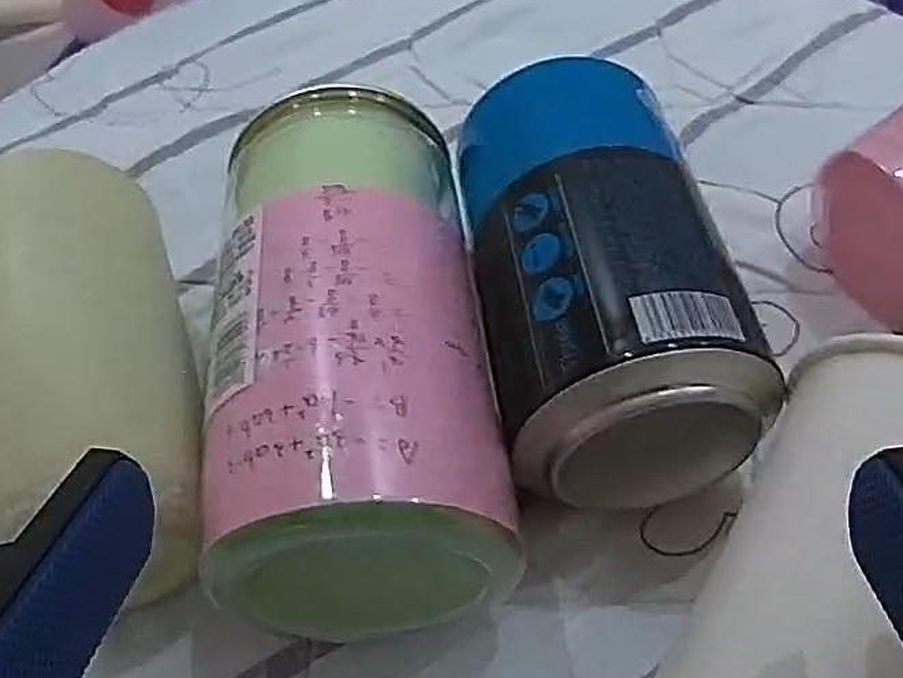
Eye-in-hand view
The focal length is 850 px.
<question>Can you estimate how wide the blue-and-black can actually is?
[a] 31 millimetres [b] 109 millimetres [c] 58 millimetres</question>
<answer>[c] 58 millimetres</answer>
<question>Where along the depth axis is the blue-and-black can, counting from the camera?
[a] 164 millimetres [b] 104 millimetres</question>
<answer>[a] 164 millimetres</answer>
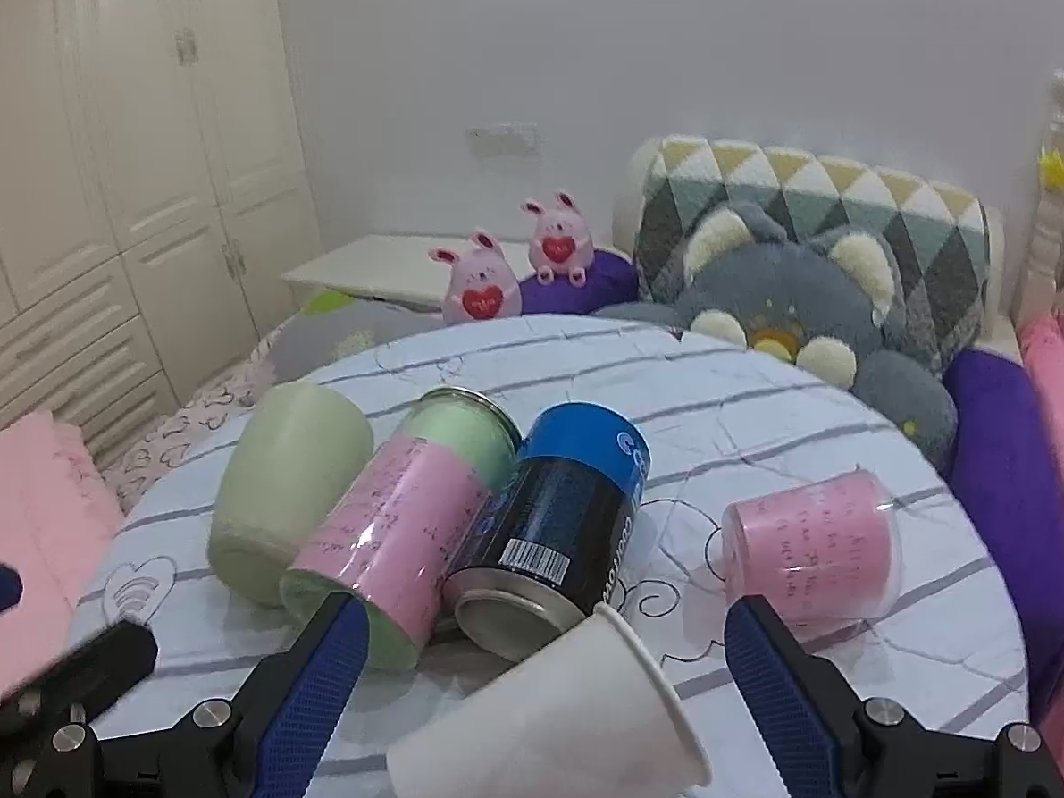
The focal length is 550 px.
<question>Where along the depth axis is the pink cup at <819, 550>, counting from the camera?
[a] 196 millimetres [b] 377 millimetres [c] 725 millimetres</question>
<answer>[a] 196 millimetres</answer>
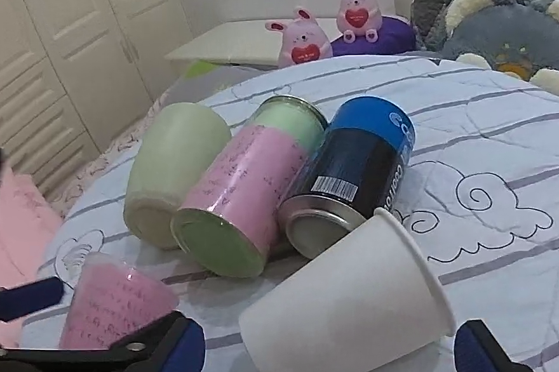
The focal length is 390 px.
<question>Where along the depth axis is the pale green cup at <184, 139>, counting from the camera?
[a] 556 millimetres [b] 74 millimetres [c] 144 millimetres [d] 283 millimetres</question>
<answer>[d] 283 millimetres</answer>
